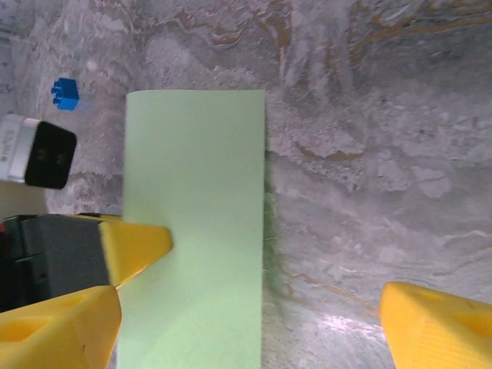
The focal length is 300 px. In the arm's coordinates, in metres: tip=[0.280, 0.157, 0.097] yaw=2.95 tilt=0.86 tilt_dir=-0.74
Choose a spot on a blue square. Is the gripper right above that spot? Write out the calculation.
Blue square: at (65, 92)
Where the gripper would land: (363, 249)
Error right in the image ≈ -0.392 m
Error up in the image ≈ 0.154 m
Image right, in the arm's axes = (cos(yaw), sin(yaw)) = (cos(2.95), sin(2.95)) = (-0.982, 0.190)
Image up, in the arm's axes = (-sin(yaw), cos(yaw)) = (-0.190, -0.982)
Move = error right × image right + error up × image up = -0.392 × (-0.982, 0.190) + 0.154 × (-0.190, -0.982) = (0.356, -0.226) m
New position = tip + move = (0.280, 0.157) + (0.356, -0.226) = (0.636, -0.069) m
Distance to move = √(0.356² + (-0.226)²) = 0.422 m
Lined up (within 0.02 m)? 0.422 ≥ 0.02, so no
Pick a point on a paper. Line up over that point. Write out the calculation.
Paper: at (195, 231)
Where the gripper would land: (363, 249)
Error right in the image ≈ -0.081 m
Error up in the image ≈ 0.007 m
Image right, in the arm's axes = (cos(yaw), sin(yaw)) = (cos(2.95), sin(2.95)) = (-0.982, 0.190)
Image up, in the arm's axes = (-sin(yaw), cos(yaw)) = (-0.190, -0.982)
Move = error right × image right + error up × image up = -0.081 × (-0.982, 0.190) + 0.007 × (-0.190, -0.982) = (0.078, -0.022) m
New position = tip + move = (0.280, 0.157) + (0.078, -0.022) = (0.358, 0.135) m
Distance to move = √(0.078² + (-0.022)²) = 0.081 m
Lined up already (within 0.02 m)? 0.081 ≥ 0.02, so no
